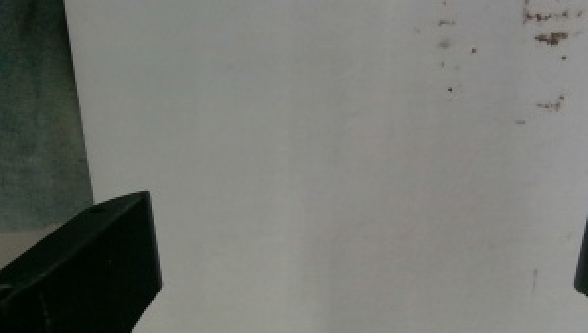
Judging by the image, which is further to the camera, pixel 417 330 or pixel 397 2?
pixel 417 330

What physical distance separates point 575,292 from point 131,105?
0.261 m

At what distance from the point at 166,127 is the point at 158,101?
0.013 metres

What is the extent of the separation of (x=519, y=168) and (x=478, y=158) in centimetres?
2.3

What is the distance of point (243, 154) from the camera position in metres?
0.224

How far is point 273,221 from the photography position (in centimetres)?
22.9

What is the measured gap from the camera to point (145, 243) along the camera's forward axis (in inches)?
3.52

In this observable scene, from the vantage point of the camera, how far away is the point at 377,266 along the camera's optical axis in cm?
23.1

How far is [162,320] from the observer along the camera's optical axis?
9.52 inches

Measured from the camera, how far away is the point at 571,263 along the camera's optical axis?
225 millimetres

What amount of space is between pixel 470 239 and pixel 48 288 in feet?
0.689

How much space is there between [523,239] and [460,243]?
35mm

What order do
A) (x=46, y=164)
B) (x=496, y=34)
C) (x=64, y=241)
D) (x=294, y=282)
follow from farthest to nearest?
1. (x=46, y=164)
2. (x=294, y=282)
3. (x=496, y=34)
4. (x=64, y=241)

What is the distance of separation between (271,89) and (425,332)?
159mm

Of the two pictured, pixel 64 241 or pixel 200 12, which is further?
pixel 200 12

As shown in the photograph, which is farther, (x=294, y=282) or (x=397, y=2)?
(x=294, y=282)

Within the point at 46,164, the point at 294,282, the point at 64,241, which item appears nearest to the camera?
the point at 64,241

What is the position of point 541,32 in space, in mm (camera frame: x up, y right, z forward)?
(67, 123, 206)

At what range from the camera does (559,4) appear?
20.3 cm

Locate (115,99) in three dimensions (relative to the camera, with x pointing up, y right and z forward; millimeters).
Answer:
(33, -89, 223)

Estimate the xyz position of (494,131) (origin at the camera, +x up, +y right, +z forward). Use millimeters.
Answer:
(18, 104, 215)

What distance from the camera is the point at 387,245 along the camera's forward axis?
228 millimetres

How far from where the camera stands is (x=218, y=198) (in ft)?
0.750
